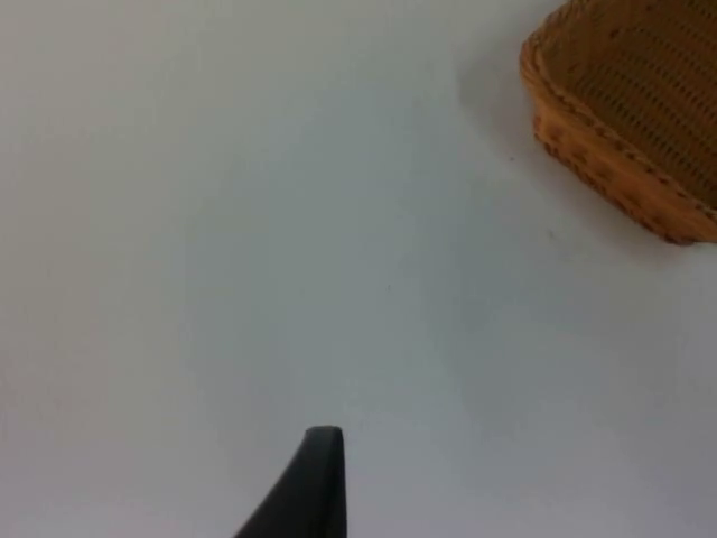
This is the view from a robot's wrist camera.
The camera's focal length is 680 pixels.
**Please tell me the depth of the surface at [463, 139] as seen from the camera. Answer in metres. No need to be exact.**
0.47 m.

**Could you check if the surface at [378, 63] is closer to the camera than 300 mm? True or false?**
False.

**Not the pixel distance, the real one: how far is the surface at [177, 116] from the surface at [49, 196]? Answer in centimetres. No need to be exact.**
9 cm.

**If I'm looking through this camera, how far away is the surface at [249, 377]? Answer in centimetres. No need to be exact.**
39 cm.

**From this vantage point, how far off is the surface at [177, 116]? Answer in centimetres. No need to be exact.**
44 cm.

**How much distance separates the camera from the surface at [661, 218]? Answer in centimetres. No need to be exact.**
43 cm.

